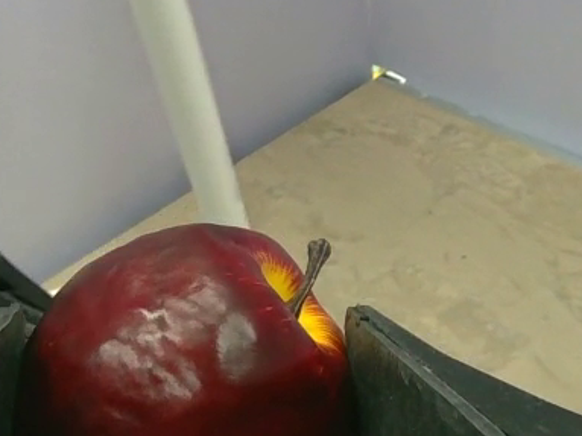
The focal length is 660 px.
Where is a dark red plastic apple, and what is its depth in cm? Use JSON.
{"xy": [186, 421], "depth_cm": 11.7}
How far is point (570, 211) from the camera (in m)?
0.646
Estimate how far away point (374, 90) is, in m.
0.874
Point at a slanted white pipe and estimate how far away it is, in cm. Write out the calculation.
Location: (186, 75)
Edges: (140, 31), (192, 16)
Apparent span = √((192 − 140)² + (31 − 16)²) = 54 px
Actual span ≈ 2.6 cm
Distance = focal length × actual span ÷ apparent span = 660 × 2.6 ÷ 54 = 31.8 cm
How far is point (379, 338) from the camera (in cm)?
11.9
